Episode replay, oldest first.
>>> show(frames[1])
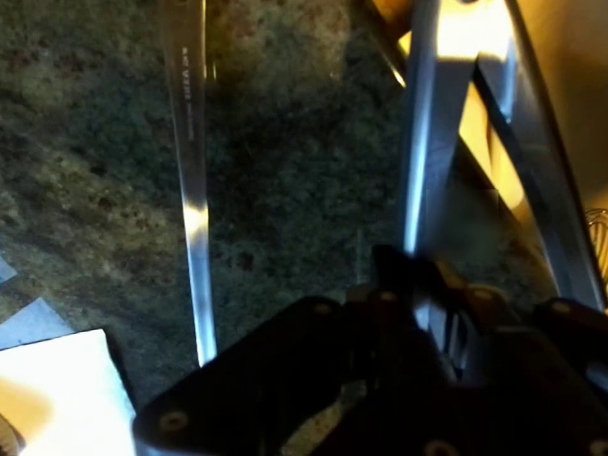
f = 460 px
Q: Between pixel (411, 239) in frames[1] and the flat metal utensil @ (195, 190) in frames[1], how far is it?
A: Around 12.5 cm, point to point.
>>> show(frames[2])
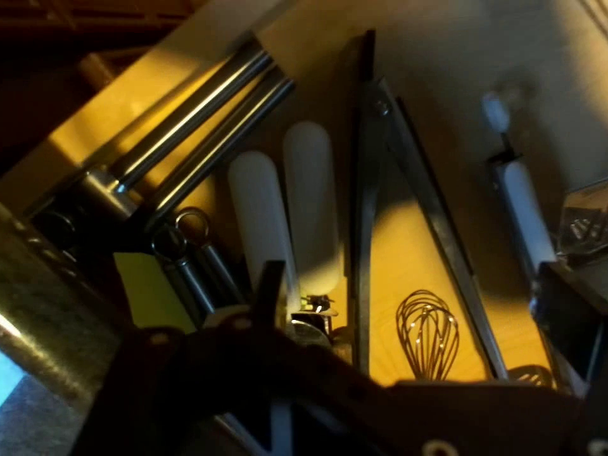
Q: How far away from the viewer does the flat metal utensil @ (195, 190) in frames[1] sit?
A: The flat metal utensil @ (195, 190) in frames[1] sits about 23.4 cm away.
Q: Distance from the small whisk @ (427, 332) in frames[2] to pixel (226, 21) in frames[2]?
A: The distance is about 23.6 cm.
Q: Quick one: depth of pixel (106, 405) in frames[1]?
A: Depth: 26.8 cm.
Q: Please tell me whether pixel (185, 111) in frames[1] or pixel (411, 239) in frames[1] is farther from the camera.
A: Looks like pixel (185, 111) in frames[1].
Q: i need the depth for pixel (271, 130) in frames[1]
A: 22.9 cm from the camera.
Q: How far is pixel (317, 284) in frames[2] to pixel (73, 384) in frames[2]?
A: Estimated: 16.7 cm.
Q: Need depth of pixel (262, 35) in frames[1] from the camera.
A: 21.7 cm from the camera.
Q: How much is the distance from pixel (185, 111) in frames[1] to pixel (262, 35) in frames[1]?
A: Looks like 5.1 cm.
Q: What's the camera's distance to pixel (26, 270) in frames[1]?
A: It's roughly 25.0 cm from the lens.
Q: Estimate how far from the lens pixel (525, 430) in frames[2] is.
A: About 8.2 cm.
